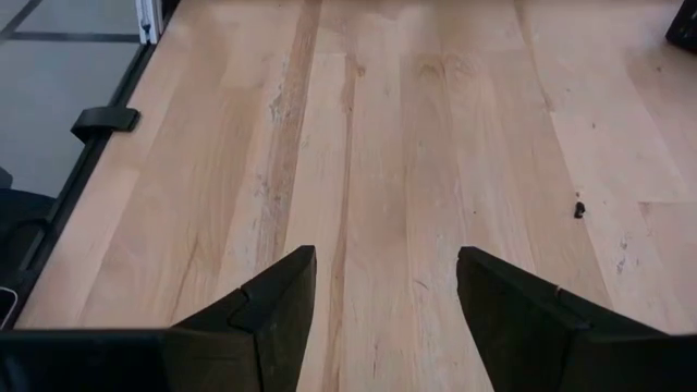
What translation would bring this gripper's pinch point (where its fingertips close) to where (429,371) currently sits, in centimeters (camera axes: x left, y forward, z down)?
(-4.1, 11.7, 9.4)

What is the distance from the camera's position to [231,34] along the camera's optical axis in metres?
0.42

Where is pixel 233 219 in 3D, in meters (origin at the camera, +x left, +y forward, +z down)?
(0.096, 0.288, 0.018)

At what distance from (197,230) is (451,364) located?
0.21m

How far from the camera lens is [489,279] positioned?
84 millimetres

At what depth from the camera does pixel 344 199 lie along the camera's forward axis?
0.965 feet

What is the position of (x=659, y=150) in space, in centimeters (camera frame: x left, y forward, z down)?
(-27.4, 30.8, -4.2)

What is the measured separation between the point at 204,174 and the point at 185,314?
4.79 inches

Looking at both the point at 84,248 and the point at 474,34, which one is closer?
the point at 84,248

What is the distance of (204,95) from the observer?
0.36 meters

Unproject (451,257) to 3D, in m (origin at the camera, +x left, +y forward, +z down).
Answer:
(-0.076, 0.265, 0.045)

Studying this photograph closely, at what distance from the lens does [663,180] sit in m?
0.29

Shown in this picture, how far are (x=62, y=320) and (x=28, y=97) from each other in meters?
0.27

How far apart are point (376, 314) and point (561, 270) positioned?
0.461 ft

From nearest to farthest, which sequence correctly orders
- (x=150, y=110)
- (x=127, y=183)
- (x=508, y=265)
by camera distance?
(x=508, y=265) → (x=127, y=183) → (x=150, y=110)

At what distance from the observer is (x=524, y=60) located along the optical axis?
37.5 cm

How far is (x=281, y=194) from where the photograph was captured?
29.9 centimetres

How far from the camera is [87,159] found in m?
0.33

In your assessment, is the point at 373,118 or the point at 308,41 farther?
the point at 308,41

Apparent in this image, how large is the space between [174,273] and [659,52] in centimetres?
52.2

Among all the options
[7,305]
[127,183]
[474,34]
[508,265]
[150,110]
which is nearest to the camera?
[508,265]

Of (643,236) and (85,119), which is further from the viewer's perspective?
(85,119)

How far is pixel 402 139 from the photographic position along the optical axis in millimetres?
325

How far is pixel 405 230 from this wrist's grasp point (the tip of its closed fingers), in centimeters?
17.2

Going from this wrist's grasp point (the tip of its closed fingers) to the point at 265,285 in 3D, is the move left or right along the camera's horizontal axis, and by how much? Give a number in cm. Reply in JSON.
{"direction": "left", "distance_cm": 2.9}

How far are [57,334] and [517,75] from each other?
0.41 metres

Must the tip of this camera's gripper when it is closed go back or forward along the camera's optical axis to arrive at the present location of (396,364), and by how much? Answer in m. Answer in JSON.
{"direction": "forward", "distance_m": 0.120}
